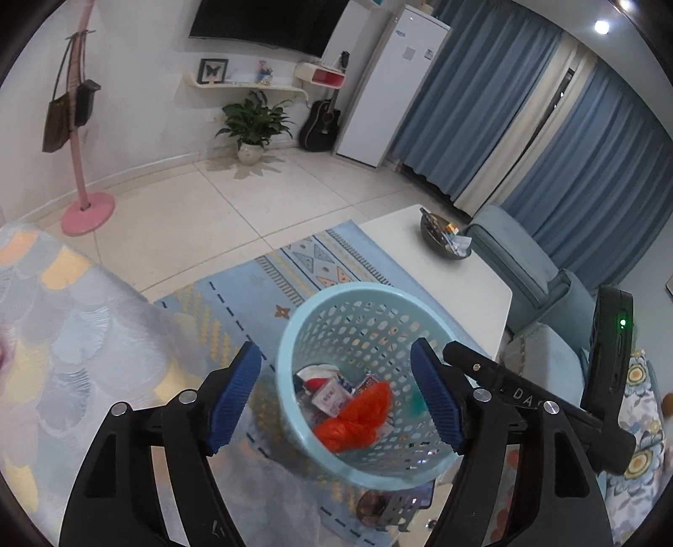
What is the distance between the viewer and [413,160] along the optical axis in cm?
235.5

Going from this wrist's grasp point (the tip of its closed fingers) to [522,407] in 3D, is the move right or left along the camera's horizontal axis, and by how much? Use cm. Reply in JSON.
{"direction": "right", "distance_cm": 9.6}

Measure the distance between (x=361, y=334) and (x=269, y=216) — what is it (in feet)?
3.740

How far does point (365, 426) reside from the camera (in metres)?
0.293

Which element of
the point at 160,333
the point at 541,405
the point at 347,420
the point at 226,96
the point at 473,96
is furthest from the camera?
the point at 473,96

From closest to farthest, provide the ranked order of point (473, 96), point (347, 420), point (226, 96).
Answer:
point (347, 420), point (226, 96), point (473, 96)

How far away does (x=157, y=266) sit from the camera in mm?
914

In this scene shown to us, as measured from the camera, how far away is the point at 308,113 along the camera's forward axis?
189.9 cm

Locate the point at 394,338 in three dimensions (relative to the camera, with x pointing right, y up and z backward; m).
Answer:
(0.092, -0.096, -0.399)

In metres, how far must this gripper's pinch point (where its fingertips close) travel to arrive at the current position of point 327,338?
0.262

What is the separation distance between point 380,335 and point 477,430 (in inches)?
13.67

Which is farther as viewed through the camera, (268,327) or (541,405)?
(268,327)

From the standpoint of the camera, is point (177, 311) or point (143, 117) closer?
point (177, 311)

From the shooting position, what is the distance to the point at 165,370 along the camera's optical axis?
12.0 cm

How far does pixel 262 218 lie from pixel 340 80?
138.5 centimetres

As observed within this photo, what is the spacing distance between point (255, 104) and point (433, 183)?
179.3cm

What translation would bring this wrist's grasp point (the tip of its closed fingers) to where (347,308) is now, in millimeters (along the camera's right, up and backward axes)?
(15, -6, -223)

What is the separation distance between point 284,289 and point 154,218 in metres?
0.984

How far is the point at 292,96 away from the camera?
5.407ft

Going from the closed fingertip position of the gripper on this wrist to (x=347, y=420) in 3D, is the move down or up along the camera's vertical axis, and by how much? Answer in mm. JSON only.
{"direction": "down", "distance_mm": 148}

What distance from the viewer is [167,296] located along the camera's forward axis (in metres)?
0.472

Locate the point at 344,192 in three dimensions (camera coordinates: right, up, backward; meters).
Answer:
(0.056, 0.641, -1.859)

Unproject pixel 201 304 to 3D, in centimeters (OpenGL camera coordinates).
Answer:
(-28.8, -5.4, -49.8)

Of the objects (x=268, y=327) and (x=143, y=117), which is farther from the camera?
(x=143, y=117)

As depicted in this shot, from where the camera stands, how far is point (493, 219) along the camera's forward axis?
1.566 meters

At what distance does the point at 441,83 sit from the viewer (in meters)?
1.797

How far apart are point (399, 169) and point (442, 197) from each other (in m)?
0.545
